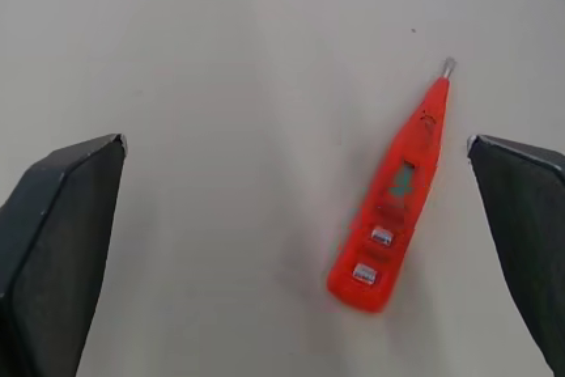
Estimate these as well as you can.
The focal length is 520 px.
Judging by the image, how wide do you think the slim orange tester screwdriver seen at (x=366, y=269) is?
1.8 cm or so.
